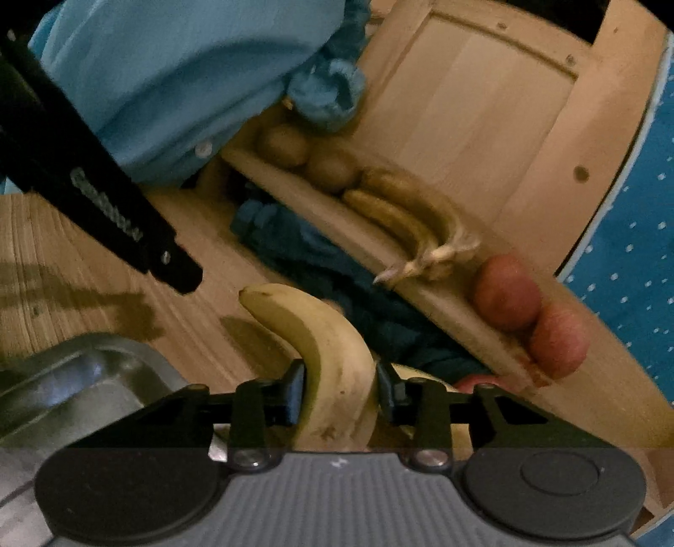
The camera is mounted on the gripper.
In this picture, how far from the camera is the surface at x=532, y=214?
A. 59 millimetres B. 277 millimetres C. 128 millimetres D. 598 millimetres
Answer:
B
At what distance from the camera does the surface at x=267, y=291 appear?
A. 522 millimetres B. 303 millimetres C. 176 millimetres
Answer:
C
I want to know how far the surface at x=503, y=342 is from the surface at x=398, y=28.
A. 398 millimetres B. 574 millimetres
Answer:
A
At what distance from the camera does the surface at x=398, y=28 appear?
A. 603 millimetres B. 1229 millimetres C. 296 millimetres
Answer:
C
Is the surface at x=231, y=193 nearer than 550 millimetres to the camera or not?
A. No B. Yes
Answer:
B
